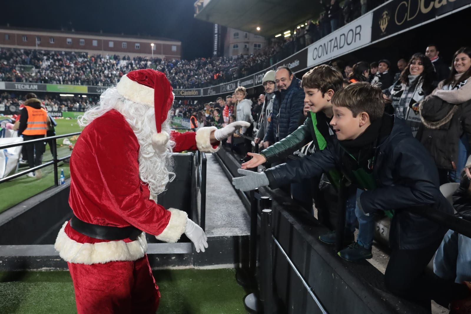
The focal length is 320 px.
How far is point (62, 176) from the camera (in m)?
5.680
